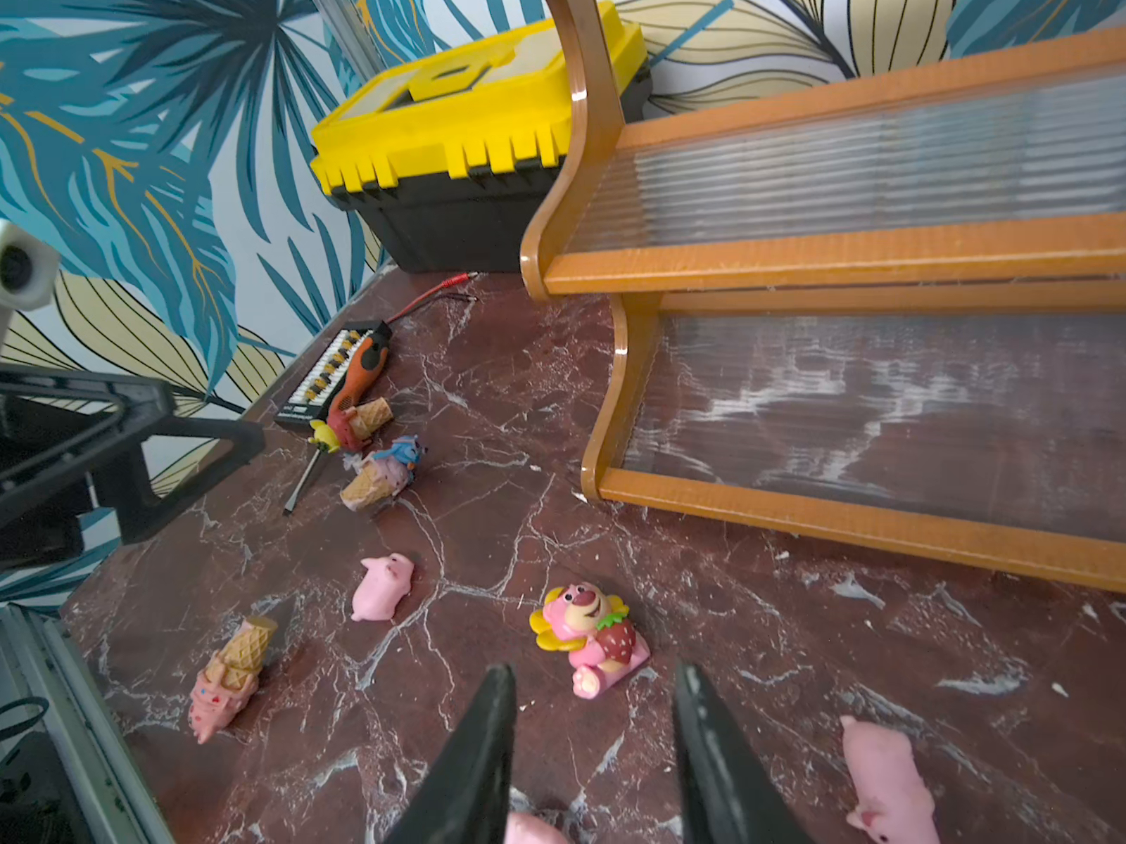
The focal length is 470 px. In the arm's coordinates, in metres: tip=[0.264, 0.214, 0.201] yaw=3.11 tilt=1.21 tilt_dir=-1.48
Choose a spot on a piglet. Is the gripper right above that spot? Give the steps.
Piglet: pixel (384, 587)
Spot straight below the gripper: (711, 793)
Gap right in the picture ≈ -0.208 m
Gap up in the picture ≈ 0.110 m
Picture right, in the arm's axes = (cos(yaw), sin(yaw)) = (cos(3.11), sin(3.11)) = (-1.000, 0.032)
Picture up, in the arm's axes = (-sin(yaw), cos(yaw)) = (-0.032, -1.000)
Move = gap right × picture right + gap up × picture up = -0.208 × (-1.000, 0.032) + 0.110 × (-0.032, -1.000) = (0.204, -0.117) m
Target = tip + move = (0.264, 0.214) + (0.204, -0.117) = (0.468, 0.097) m
Distance to move = √(0.204² + (-0.117)²) = 0.235 m
Lined up (within 0.02 m)? 0.235 ≥ 0.02, so no
